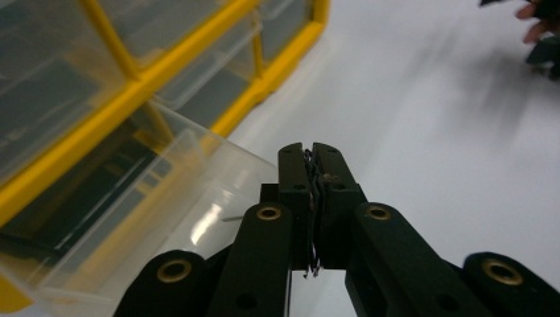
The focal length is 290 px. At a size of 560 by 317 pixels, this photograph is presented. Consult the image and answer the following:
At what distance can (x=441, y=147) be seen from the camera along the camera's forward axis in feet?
0.955

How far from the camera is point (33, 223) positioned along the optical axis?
0.743ft

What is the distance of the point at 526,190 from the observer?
26.6 centimetres

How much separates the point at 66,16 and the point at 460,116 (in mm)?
346

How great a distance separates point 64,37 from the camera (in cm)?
13.6

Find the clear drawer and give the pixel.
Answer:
(164, 198)

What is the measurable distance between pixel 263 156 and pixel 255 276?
23.4cm

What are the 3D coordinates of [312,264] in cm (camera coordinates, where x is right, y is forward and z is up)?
(0.9, 8.4, -3.1)

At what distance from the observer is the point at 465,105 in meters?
0.319

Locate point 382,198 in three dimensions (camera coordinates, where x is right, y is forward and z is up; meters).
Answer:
(0.094, 0.263, -0.037)

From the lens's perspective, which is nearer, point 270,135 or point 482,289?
point 482,289

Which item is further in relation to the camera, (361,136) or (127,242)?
(361,136)

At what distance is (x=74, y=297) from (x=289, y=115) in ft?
0.775

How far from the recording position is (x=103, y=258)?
171 millimetres

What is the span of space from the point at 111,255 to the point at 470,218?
0.285 meters

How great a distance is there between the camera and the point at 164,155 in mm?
175

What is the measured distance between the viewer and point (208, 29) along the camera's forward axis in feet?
0.676

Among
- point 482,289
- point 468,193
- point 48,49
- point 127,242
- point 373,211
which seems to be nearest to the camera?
point 482,289
